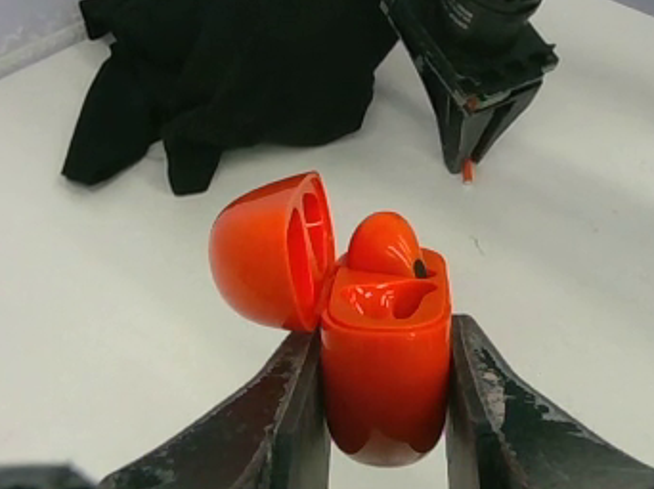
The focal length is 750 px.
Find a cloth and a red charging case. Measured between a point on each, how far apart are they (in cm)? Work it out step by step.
Cloth: pixel (255, 52), depth ~ 50.9 cm
Red charging case: pixel (377, 302), depth ~ 12.0 cm
Difference in the image plane ~ 16.5 cm
Depth difference = 50.9 - 12.0 = 38.9 cm
Distance = sqrt(difference in the image plane**2 + depth difference**2) = sqrt(16.5**2 + 38.9**2) = 42.3 cm
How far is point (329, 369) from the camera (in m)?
0.11
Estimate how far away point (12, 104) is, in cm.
56.7
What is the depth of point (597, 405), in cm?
41.1
